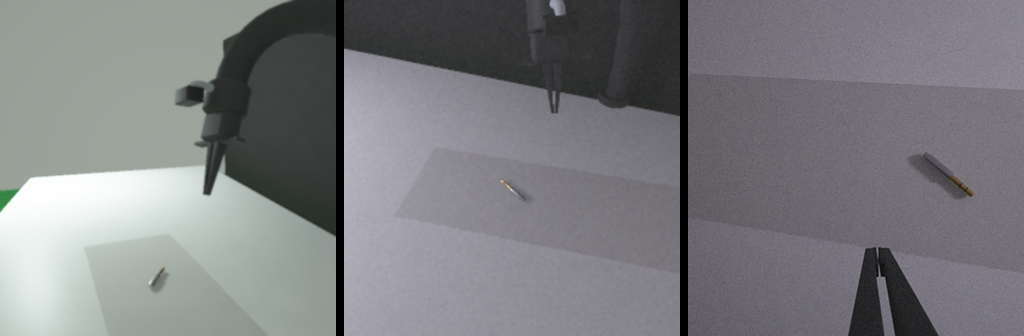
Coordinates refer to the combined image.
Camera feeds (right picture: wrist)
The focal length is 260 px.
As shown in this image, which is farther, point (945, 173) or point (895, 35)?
point (895, 35)

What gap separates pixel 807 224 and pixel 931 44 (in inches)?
10.69

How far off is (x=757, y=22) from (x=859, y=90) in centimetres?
19.0

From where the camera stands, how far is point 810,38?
35.4 cm

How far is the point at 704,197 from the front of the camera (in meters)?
0.337

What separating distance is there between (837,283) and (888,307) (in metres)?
0.061

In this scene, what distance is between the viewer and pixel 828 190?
31.2cm

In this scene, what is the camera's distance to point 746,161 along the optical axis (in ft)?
1.102

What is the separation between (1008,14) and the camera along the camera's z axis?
316 mm

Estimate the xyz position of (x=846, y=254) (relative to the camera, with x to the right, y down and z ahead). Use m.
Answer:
(-0.011, 0.100, 0.297)

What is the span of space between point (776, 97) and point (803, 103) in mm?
41

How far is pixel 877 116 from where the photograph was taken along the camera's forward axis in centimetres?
31.9

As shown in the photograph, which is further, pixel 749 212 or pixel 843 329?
pixel 749 212

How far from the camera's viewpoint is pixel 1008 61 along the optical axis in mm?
306

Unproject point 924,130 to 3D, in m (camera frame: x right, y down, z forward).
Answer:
(0.082, -0.045, 0.306)

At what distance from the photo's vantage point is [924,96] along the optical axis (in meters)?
0.313

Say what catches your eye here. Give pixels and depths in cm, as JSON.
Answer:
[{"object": "plug", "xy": [946, 173], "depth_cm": 28.4}]

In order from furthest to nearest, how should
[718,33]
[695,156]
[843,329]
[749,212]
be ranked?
[718,33] > [695,156] > [749,212] > [843,329]
